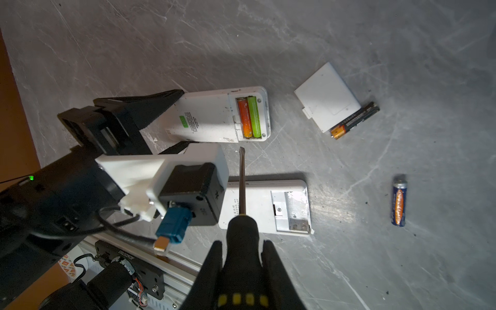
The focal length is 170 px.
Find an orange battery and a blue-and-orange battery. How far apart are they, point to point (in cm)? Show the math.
Orange battery: pixel (241, 100), depth ≈ 17.7 cm
Blue-and-orange battery: pixel (400, 184), depth ≈ 15.9 cm
Gap in the image plane ≈ 16.4 cm
Depth gap = 17.7 − 15.9 = 1.8 cm
Total distance = √(gap in the image plane² + depth gap²) = √(16.4² + 1.8²) = 16.5 cm
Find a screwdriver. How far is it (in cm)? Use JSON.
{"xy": [241, 288], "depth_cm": 6.4}
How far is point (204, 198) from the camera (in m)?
0.10
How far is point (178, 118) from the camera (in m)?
0.22
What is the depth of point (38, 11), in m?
0.30
